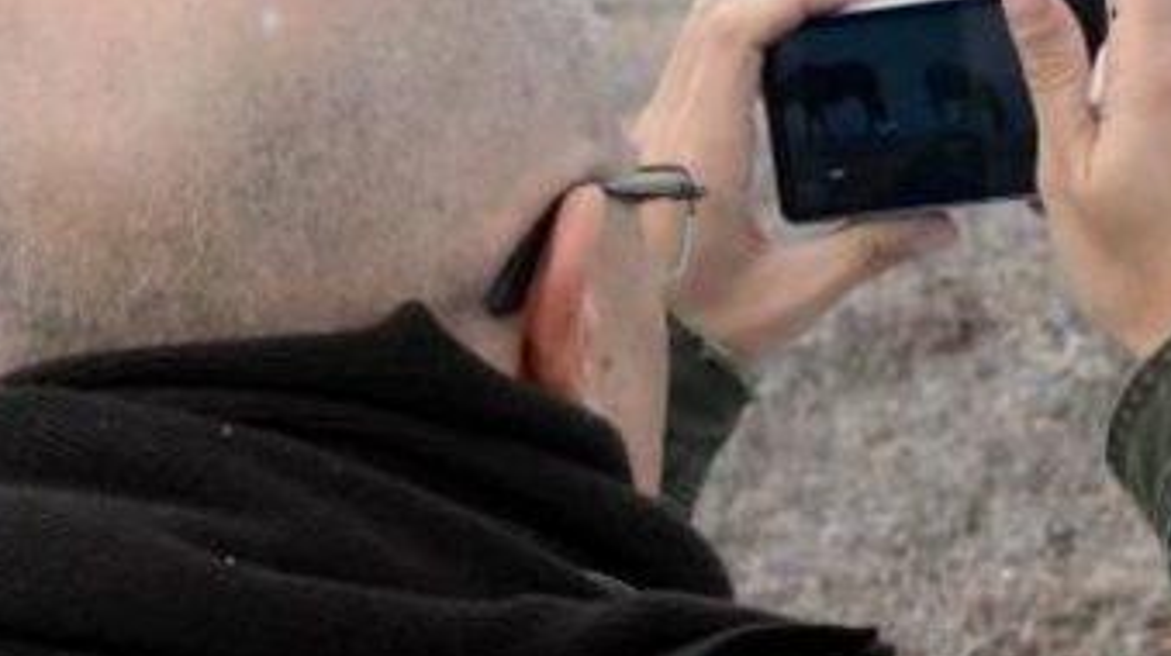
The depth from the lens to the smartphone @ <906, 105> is 1456 millimeters.
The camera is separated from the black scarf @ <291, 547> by 1075 millimeters.
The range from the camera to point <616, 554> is 1147 millimeters.
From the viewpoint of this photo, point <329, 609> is 1067 millimeters away.
